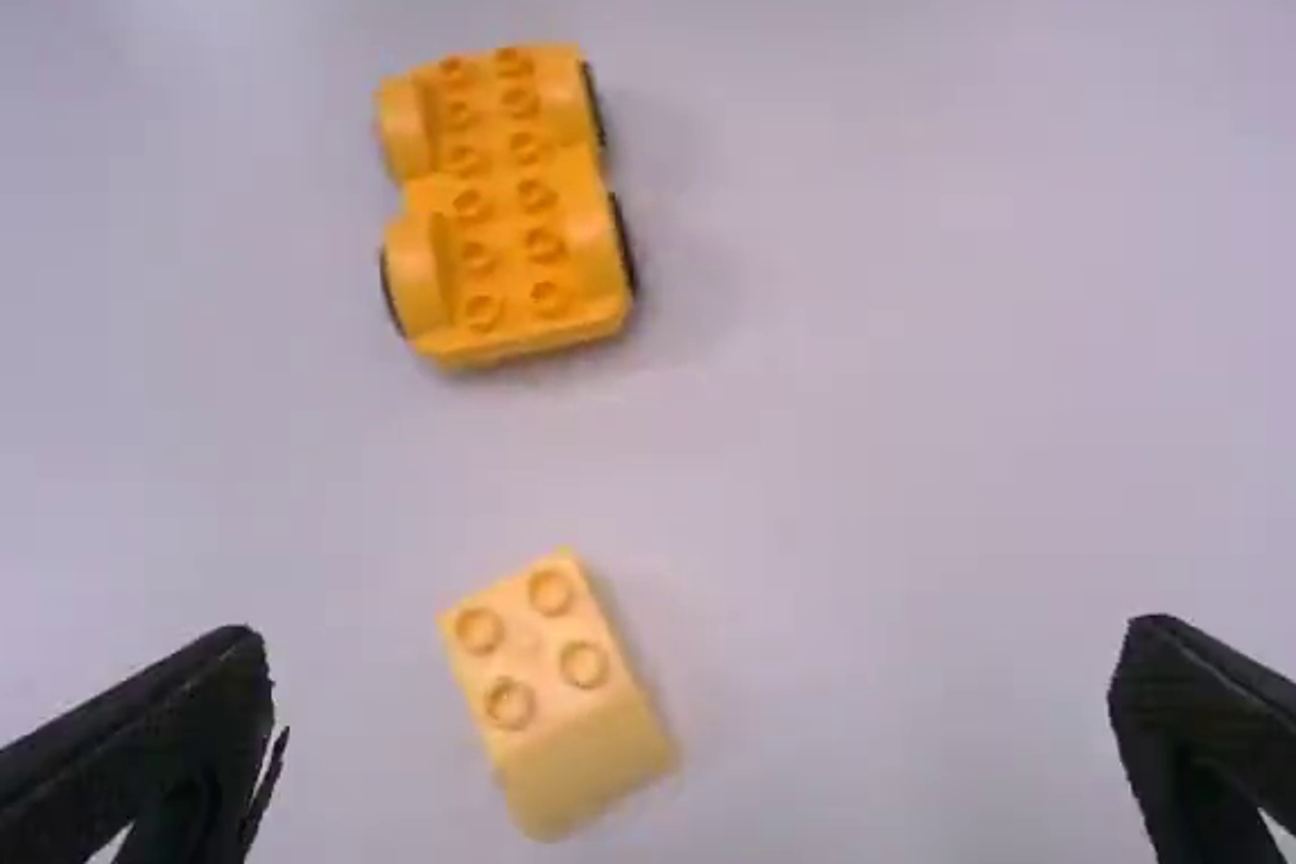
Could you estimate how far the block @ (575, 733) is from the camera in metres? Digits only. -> 0.175
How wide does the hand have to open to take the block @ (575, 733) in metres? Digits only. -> 0.032
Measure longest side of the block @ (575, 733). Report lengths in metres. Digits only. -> 0.050
